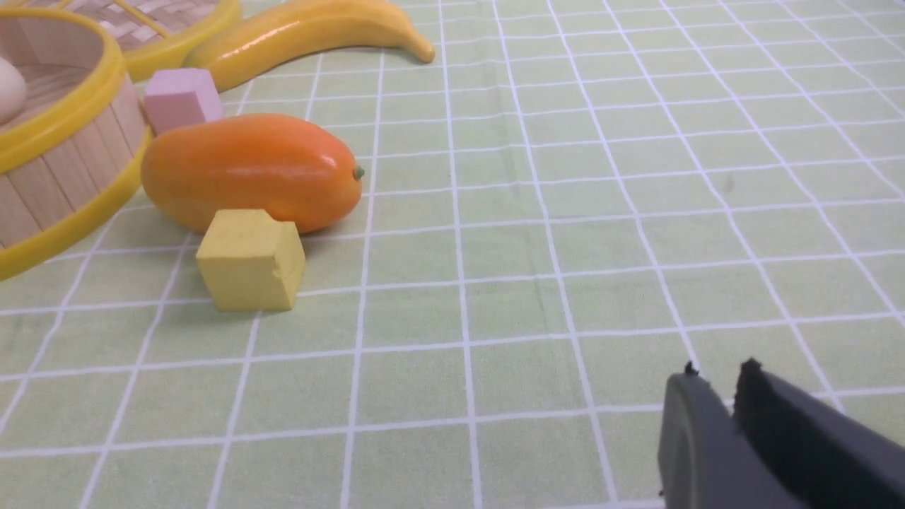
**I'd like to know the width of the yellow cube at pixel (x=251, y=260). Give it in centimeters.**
5.3 centimeters

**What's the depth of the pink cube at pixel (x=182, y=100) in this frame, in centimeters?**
41.0 centimeters

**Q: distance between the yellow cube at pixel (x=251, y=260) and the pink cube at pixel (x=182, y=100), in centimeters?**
17.6 centimeters

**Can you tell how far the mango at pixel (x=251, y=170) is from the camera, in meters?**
0.317 meters

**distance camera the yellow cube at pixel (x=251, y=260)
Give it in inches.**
11.6 inches

